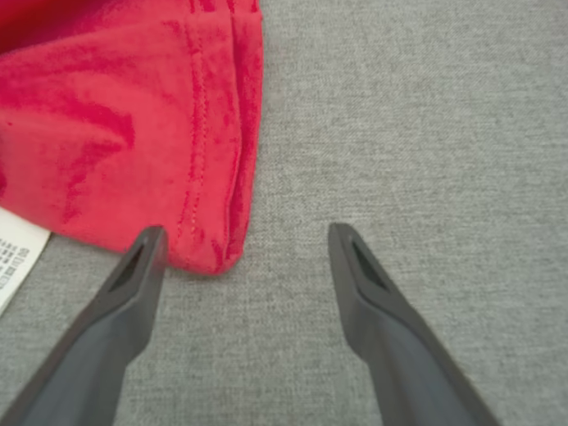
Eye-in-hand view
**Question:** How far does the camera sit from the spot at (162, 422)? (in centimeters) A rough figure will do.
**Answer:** about 10 cm

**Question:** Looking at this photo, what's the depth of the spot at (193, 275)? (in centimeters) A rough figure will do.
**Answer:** about 12 cm

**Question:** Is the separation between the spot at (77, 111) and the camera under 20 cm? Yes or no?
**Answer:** yes

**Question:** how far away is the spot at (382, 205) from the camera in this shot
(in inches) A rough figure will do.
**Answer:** about 5 in

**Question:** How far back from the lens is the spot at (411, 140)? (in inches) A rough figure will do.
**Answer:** about 6 in

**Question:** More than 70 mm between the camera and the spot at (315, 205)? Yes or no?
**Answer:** yes

